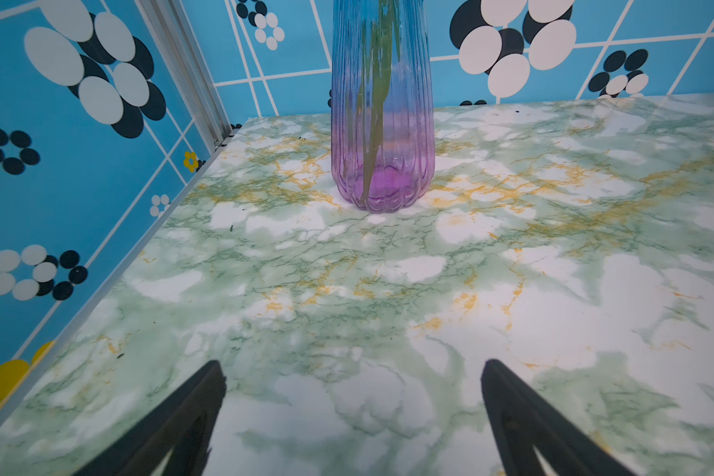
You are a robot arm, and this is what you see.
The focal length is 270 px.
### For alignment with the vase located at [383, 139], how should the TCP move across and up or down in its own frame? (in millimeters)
It's 32 mm right and 44 mm up in the gripper's frame.

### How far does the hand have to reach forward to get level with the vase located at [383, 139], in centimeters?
Around 17.5 cm to go.

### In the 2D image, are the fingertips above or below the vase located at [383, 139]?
In the 2D image, the fingertips are below the vase located at [383, 139].

